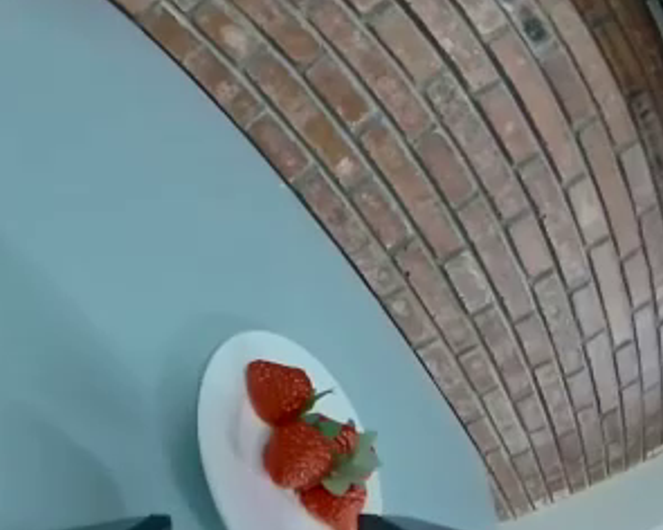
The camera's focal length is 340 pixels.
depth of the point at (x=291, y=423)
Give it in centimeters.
It's roughly 14.3 centimeters from the lens.
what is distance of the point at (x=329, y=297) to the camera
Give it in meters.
0.367 meters or so.
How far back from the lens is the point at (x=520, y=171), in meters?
Looks like 0.505 meters.
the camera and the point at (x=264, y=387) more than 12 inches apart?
no
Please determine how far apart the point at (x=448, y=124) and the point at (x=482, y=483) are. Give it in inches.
About 24.7 inches apart.
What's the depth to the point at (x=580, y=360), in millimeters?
About 598 millimeters.
